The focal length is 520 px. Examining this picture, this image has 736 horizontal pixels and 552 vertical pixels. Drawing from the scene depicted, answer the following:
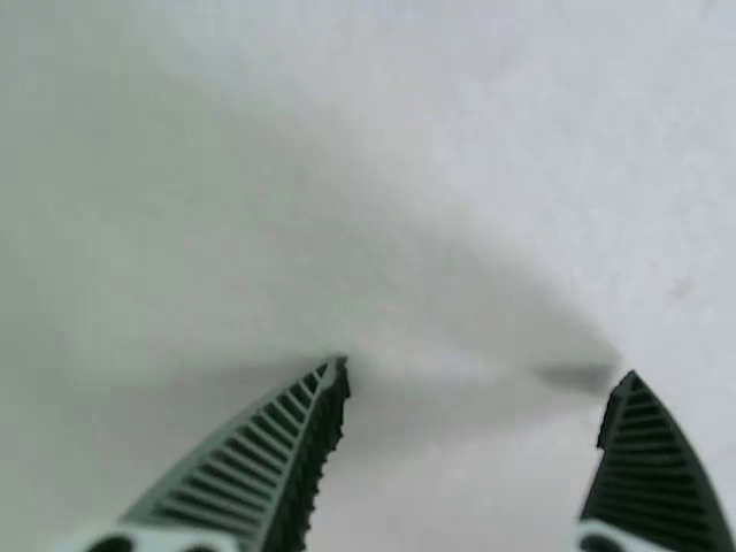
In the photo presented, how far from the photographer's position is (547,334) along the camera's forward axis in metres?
0.117

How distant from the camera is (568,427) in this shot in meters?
0.127

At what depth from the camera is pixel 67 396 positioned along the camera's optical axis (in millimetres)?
126

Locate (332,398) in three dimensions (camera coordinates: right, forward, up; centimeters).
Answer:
(-0.7, 11.2, -2.6)

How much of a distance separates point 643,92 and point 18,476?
0.170 m

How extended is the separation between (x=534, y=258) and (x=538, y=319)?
0.015m

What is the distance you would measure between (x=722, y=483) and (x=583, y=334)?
0.061 metres

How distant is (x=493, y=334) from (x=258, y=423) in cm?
5.5

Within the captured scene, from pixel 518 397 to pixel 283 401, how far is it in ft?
0.184

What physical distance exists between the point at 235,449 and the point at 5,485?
8.6cm

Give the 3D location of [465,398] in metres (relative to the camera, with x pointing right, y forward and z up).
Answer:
(0.023, 0.124, -0.029)

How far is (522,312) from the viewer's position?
0.115m

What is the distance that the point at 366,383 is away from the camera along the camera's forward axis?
123mm

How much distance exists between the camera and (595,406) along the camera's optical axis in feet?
0.407

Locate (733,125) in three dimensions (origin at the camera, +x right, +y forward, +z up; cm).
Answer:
(6.9, 9.8, 2.9)

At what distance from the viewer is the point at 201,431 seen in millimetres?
129

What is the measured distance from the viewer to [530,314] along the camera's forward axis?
4.54 inches

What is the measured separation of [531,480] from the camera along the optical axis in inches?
5.25

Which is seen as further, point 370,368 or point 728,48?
point 370,368
